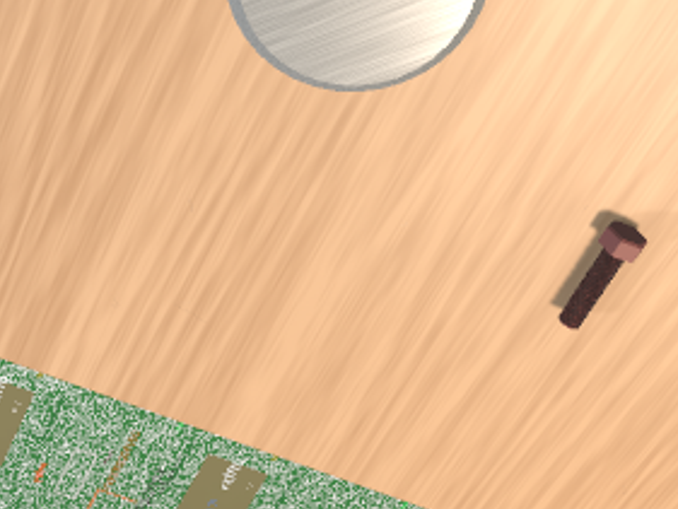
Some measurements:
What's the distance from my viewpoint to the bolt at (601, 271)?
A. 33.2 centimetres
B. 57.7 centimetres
B. 57.7 centimetres
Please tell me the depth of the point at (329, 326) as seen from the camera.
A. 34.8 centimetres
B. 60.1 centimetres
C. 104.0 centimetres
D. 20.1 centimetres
B. 60.1 centimetres
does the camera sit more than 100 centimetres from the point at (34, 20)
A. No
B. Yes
A. No
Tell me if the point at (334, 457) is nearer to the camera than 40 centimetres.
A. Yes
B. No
B. No
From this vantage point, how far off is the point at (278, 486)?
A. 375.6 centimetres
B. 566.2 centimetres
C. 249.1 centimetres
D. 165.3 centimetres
D. 165.3 centimetres
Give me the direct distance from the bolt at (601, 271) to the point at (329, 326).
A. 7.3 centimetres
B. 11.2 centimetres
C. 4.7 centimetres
B. 11.2 centimetres
